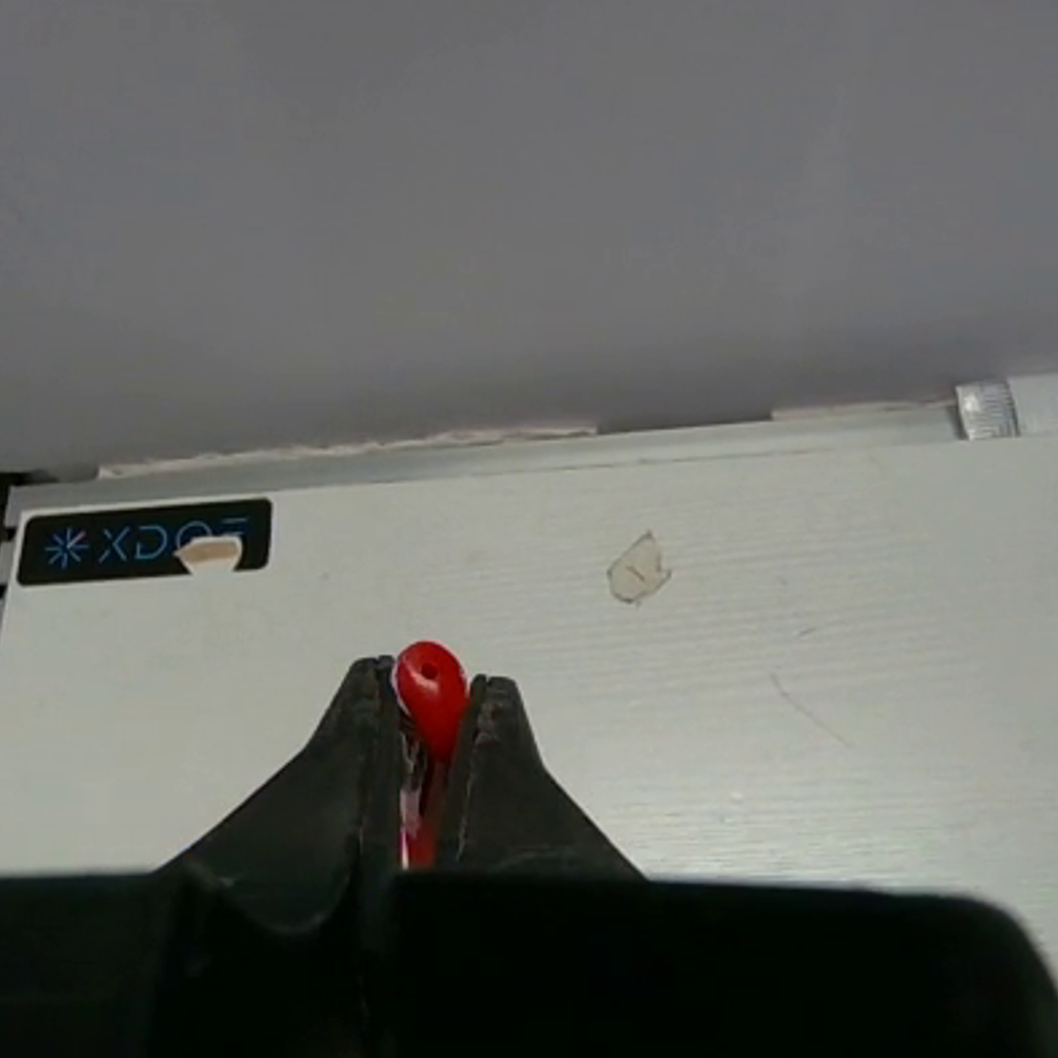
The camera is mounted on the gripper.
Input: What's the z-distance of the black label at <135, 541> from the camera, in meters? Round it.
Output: Looks like 0.46 m.
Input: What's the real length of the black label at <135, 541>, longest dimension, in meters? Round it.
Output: close to 0.11 m
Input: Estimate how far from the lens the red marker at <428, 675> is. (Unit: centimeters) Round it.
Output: It's about 13 cm away.
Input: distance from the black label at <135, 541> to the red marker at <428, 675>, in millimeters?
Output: About 355 mm, straight-line.
